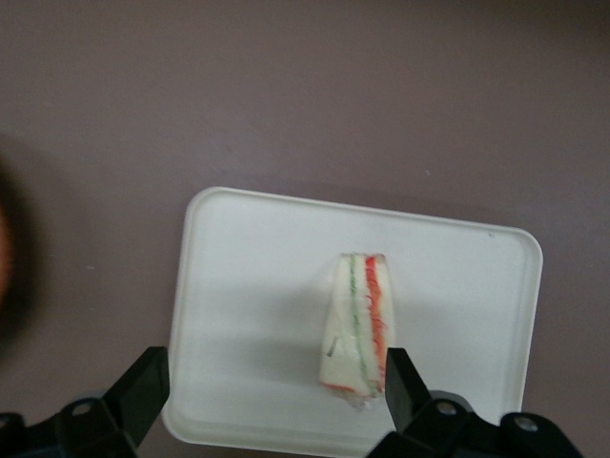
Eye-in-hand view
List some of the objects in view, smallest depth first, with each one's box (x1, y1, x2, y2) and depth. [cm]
- white plastic tray: [163, 188, 542, 457], 38.3 cm
- wrapped sandwich: [319, 254, 395, 408], 38.8 cm

